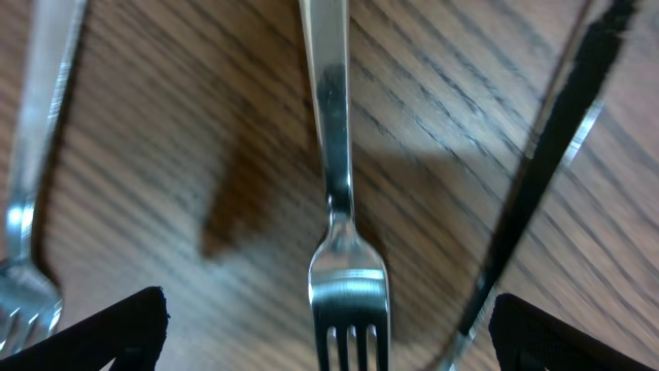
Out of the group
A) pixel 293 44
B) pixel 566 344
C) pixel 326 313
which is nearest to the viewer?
pixel 566 344

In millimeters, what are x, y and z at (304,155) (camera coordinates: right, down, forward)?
(-8, -9, 97)

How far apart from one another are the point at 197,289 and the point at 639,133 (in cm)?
14.3

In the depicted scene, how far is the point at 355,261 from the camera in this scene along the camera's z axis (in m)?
0.11

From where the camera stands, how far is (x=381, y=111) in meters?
0.09

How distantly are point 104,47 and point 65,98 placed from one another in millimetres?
20

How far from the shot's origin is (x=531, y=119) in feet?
0.30

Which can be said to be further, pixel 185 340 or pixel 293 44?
pixel 185 340

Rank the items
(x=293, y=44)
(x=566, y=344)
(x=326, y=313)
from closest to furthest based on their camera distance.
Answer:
(x=566, y=344), (x=293, y=44), (x=326, y=313)

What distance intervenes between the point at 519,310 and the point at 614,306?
56 millimetres

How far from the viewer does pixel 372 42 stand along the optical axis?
8.7 centimetres

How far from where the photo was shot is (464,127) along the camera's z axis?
0.306 ft

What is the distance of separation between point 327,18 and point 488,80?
0.05 metres

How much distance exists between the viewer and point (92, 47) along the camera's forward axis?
9.0cm

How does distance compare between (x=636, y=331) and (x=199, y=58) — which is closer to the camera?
(x=199, y=58)

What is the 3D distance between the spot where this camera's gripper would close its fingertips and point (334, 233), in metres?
0.02

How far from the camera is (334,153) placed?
0.316 ft

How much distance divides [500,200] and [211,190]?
8.7cm

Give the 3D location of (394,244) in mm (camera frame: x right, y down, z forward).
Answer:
(20, 18, 106)

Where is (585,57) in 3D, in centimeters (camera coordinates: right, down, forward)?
(6.7, -3.4, 8.7)

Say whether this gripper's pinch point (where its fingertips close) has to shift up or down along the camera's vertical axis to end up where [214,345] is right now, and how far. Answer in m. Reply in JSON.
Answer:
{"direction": "down", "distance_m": 0.024}

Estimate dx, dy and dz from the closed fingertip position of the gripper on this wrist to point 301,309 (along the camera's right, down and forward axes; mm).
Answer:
(-9, 9, 20)

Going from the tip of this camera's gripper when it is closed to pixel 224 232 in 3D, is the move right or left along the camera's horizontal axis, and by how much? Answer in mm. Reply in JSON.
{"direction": "left", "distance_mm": 33}

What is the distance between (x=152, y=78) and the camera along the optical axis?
0.302 feet

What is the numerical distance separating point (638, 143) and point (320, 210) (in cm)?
9.2

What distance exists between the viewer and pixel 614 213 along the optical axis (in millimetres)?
100

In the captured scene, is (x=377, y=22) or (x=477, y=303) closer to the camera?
(x=377, y=22)
